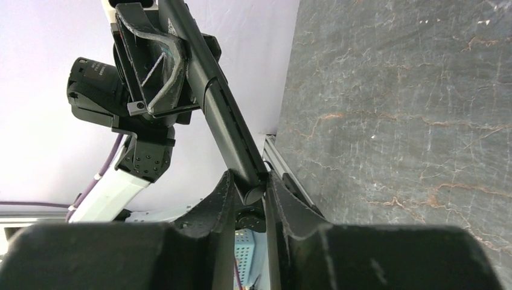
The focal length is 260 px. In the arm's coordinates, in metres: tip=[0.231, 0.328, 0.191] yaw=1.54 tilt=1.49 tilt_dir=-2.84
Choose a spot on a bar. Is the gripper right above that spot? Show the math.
Bar: pixel (224, 115)
Where the gripper would land: (489, 189)
Error right in the picture ~ 0.015 m (measured in the arm's xy plane; from this camera angle, the point appears left of the landing spot)
Error up in the picture ~ 0.028 m
Picture right, in the arm's axes = (cos(yaw), sin(yaw)) = (cos(1.54), sin(1.54)) = (0.031, 1.000)
Picture up, in the arm's axes = (-sin(yaw), cos(yaw)) = (-1.000, 0.031)
Move = error right * picture right + error up * picture up = 0.015 * (0.031, 1.000) + 0.028 * (-1.000, 0.031) = (-0.028, 0.016) m
New position = tip + move = (0.231, 0.328) + (-0.028, 0.016) = (0.203, 0.344) m
Distance to move = sqrt((-0.028)**2 + 0.016**2) = 0.032 m
Lined up (within 0.02 m)? 0.032 >= 0.02, so no
